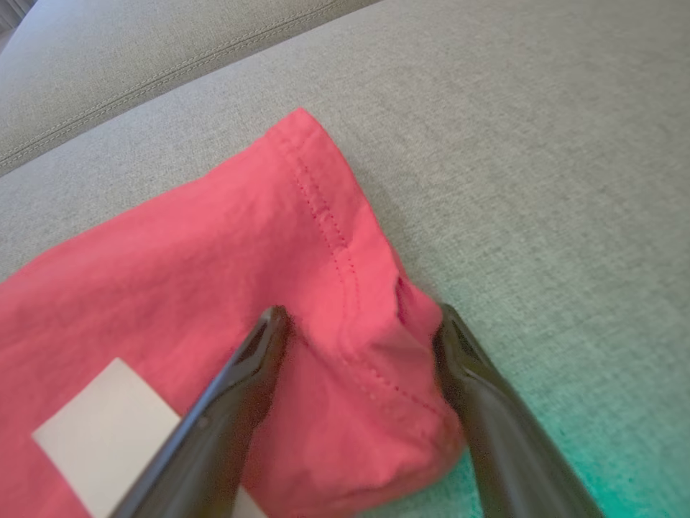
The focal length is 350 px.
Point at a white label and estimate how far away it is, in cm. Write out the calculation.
Position in the image: (108, 424)
Endpoints: (65, 478), (157, 395)
Apparent span = √((157 - 65)² + (478 - 395)²) = 124 px
Real span ≈ 2.9 cm
Distance = focal length × real span / apparent span = 350 × 2.9 / 124 = 8.2 cm
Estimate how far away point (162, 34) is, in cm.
35.8
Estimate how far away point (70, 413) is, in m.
0.09
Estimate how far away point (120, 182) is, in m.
0.17
